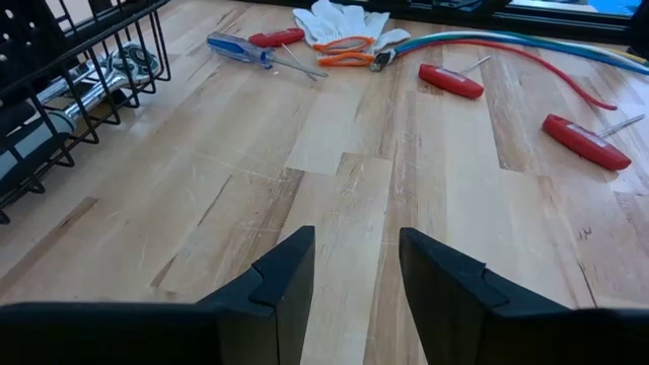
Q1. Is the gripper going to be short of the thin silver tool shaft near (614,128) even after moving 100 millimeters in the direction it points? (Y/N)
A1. Y

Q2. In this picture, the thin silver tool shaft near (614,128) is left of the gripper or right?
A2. Relative to the end effector, the thin silver tool shaft near (614,128) falls on the right.

